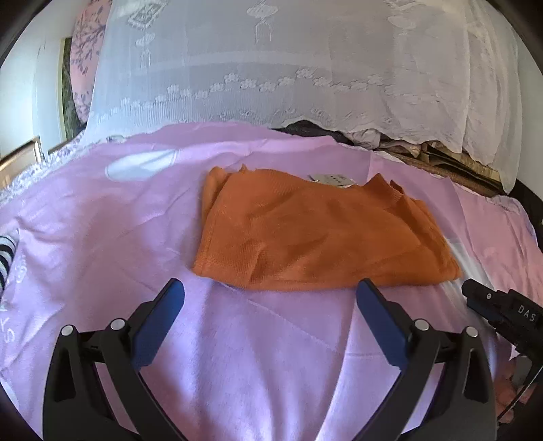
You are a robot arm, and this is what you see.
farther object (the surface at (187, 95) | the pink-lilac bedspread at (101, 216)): the surface at (187, 95)
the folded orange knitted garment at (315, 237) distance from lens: 207mm
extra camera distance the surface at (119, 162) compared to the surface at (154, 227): 124mm
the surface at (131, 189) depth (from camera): 273mm
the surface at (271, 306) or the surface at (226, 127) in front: the surface at (271, 306)
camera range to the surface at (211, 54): 499mm
